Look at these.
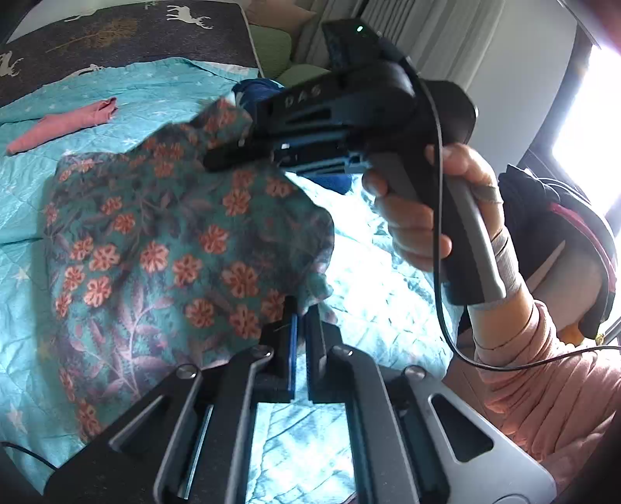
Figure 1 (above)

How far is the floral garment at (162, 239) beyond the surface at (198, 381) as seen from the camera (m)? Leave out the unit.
0.079
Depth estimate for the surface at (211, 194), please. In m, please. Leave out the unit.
0.162
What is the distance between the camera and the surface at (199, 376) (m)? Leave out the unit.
0.064
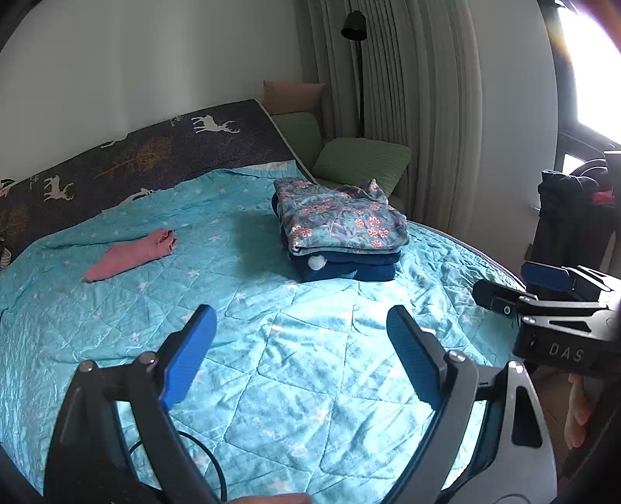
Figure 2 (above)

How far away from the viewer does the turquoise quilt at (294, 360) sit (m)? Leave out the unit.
0.255
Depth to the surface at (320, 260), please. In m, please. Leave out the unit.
0.353
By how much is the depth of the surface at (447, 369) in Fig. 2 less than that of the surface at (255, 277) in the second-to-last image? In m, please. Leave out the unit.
0.084
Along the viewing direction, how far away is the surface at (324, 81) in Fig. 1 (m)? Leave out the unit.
0.095
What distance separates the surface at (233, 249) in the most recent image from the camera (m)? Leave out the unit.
0.487
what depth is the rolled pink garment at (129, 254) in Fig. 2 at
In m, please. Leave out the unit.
0.461
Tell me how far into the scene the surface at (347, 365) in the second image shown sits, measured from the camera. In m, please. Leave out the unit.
0.251
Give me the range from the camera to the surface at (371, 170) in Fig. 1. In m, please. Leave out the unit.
0.129
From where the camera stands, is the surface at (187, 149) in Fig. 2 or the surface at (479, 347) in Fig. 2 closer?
surface at (479, 347) in Fig. 2
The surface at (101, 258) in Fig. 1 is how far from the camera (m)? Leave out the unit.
0.125
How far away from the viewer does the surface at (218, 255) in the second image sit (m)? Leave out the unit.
0.473
